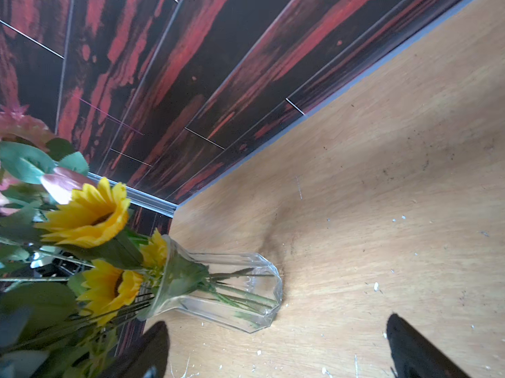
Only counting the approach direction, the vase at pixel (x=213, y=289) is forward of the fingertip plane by 153 mm.
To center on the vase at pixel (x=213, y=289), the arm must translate left.
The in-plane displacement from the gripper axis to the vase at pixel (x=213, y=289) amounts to 78 mm left and 138 mm down.
